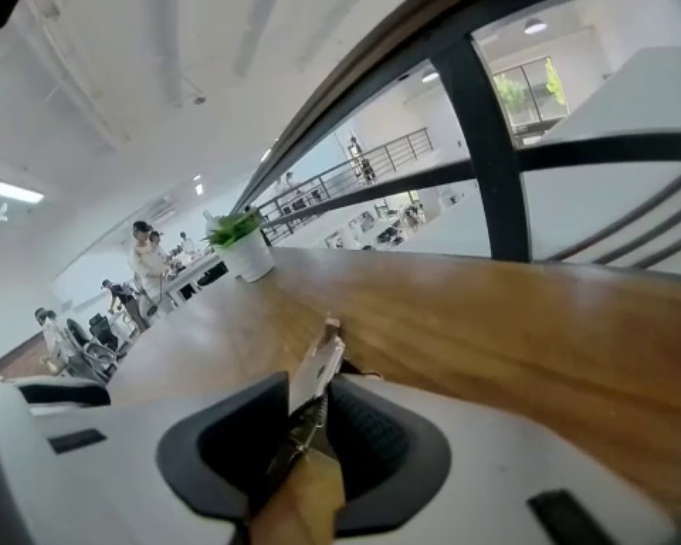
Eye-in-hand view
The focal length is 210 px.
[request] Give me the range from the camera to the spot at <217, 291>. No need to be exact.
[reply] approximately 55 cm
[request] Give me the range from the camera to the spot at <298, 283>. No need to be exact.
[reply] approximately 35 cm
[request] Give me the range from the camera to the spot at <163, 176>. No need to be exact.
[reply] approximately 297 cm
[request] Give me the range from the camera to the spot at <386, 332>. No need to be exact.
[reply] approximately 17 cm
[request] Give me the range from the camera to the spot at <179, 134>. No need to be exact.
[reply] approximately 280 cm
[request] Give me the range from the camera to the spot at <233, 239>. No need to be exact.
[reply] approximately 42 cm
